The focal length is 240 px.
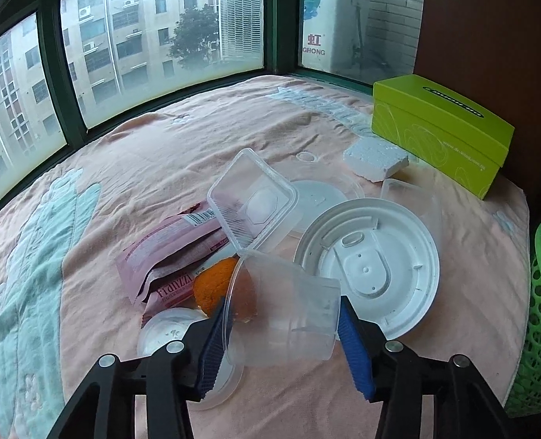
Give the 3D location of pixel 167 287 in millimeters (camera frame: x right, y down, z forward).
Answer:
(-71, 45, 151)

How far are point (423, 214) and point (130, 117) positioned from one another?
0.600 meters

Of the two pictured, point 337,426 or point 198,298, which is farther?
point 198,298

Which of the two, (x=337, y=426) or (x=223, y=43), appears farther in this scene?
(x=223, y=43)

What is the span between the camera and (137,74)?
444 millimetres

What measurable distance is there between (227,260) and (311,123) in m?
0.288

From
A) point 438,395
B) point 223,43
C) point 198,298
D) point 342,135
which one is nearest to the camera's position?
point 438,395

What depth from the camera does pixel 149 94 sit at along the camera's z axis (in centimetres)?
49.8

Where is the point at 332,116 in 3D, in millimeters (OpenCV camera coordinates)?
(106, -186, 392)

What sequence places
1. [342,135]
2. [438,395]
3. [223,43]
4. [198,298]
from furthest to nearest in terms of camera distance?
[223,43]
[342,135]
[198,298]
[438,395]

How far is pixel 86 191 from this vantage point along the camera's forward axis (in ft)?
0.902

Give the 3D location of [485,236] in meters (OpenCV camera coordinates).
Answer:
(0.231, 0.012, 0.183)

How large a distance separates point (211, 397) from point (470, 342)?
186 mm

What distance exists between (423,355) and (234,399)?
12.6 cm

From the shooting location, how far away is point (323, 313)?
0.107 m

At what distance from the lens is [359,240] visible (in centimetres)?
16.0

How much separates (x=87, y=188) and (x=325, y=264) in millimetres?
339

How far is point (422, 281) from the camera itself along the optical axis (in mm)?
124

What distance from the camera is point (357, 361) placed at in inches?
2.93

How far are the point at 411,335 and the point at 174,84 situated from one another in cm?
69.0

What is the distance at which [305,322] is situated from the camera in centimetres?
10.5

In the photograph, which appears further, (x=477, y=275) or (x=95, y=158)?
(x=95, y=158)

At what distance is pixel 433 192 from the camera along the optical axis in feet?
0.767
